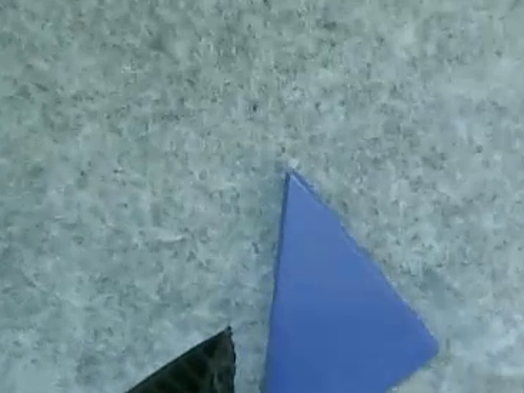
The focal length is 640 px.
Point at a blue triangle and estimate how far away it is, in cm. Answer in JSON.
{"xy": [333, 326], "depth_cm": 13.7}
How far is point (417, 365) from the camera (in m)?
0.136
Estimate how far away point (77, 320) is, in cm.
14.4
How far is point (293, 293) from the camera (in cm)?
13.7
